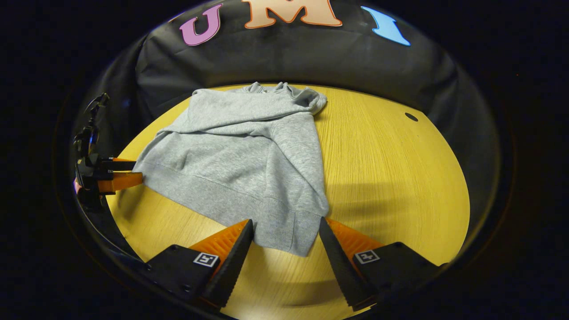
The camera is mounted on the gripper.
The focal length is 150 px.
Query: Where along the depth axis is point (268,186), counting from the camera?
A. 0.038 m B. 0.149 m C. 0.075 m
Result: B
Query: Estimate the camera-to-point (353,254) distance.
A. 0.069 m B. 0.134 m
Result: A
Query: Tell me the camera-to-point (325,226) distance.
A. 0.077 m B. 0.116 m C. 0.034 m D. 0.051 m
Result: B
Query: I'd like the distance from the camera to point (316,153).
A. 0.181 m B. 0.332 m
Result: A
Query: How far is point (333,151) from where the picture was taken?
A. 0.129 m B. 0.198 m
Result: B
